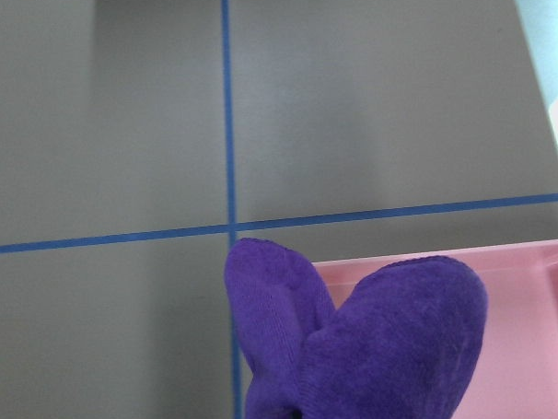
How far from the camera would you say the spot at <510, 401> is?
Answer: 44.0 cm.
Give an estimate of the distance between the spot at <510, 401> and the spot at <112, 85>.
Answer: 61.0 cm.
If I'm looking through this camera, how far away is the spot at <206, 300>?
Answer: 49.0 cm.
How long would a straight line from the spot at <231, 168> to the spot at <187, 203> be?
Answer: 7.0 cm.
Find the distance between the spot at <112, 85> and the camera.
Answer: 57.9 cm.
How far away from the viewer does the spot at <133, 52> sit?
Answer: 59.3 cm.
